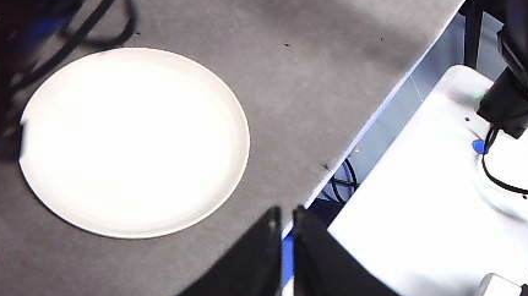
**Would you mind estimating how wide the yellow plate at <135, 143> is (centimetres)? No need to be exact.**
Roughly 20 cm.

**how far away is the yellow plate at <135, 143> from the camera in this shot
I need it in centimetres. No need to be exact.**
It's 51 cm away.

